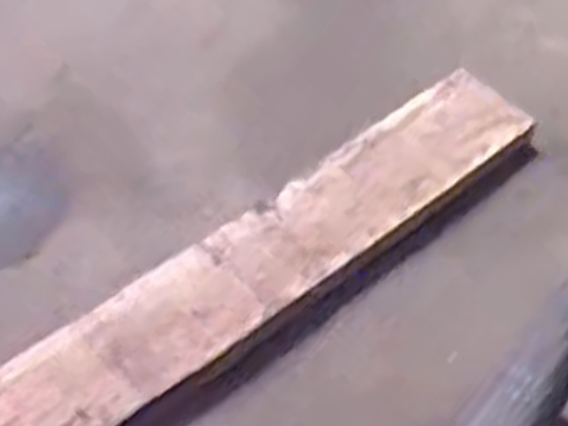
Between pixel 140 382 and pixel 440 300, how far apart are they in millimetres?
310

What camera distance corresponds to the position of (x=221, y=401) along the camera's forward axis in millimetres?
972

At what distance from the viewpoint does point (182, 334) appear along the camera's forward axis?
3.238 ft

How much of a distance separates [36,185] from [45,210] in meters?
0.032

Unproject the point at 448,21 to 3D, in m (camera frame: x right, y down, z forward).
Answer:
(0.218, -0.254, 1.357)

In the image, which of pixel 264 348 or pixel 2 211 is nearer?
pixel 264 348

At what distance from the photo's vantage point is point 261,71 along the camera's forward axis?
1.355 metres

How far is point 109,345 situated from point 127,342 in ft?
0.054

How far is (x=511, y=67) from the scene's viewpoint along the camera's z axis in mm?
1328

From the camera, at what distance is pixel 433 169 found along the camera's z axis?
1.137 metres

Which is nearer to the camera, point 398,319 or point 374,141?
point 398,319

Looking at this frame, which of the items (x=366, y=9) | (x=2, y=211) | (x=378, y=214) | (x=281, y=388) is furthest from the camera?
(x=366, y=9)

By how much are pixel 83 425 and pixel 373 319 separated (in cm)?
29.4

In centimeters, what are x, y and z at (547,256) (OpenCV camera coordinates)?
(28.0, 4.6, 108.1)

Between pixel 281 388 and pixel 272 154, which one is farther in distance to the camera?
pixel 272 154

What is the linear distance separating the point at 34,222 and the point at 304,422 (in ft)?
1.430

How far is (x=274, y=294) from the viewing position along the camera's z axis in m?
1.009

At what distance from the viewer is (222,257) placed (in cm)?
103.7

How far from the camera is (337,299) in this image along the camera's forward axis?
1.037 m

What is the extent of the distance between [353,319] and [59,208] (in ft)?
1.331

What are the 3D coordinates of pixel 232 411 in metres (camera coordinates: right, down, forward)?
(-0.047, 0.183, 0.967)

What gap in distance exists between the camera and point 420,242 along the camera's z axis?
1.087m

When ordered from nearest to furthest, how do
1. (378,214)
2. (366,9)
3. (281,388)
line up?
(281,388), (378,214), (366,9)
